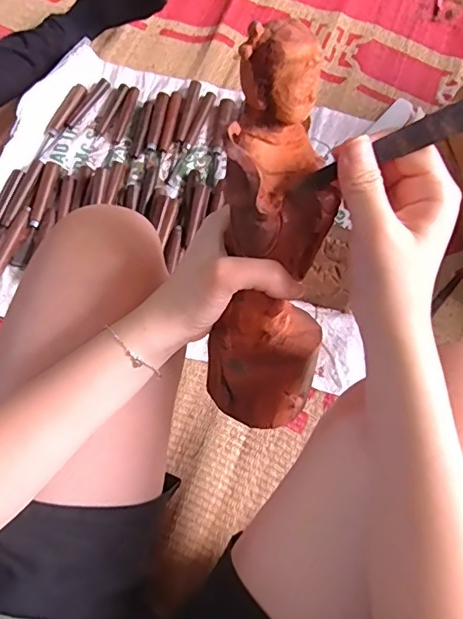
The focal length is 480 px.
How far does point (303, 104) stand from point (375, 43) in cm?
76.3

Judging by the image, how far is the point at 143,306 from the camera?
12.72 inches

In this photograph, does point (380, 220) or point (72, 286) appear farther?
point (72, 286)

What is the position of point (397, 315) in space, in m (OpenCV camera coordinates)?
(0.086, 0.003, 0.259)

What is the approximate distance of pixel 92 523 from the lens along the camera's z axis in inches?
14.89

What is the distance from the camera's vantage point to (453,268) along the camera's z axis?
763 mm

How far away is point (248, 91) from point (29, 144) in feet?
1.998

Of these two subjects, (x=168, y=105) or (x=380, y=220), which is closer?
(x=380, y=220)

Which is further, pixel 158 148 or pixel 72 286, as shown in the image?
pixel 158 148

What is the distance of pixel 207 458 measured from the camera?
64.5 cm

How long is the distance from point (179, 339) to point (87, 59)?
2.177 feet

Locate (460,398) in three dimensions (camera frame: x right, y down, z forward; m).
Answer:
(0.155, 0.060, 0.342)

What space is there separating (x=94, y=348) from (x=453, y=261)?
62.9 centimetres

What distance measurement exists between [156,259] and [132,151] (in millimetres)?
469

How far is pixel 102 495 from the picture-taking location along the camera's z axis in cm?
37.9

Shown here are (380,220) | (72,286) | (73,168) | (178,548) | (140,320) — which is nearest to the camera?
(380,220)

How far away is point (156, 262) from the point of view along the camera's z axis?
379 mm

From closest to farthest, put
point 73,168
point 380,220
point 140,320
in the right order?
point 380,220, point 140,320, point 73,168

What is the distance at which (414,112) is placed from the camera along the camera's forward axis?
82.3 cm

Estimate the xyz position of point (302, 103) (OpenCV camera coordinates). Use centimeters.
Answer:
(3.8, -11.2, 26.0)

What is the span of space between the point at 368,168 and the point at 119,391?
0.210 meters

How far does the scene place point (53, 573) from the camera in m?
0.375

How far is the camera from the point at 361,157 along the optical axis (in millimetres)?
249
